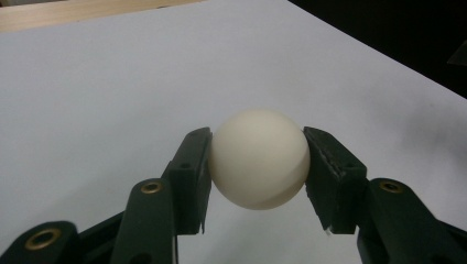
1. Determine the physical width of the white ball. I need it in m. No need to be exact.
roughly 0.04 m
2. How far back from the lens is the white ball? I need it in m. No need to be exact.
roughly 0.07 m
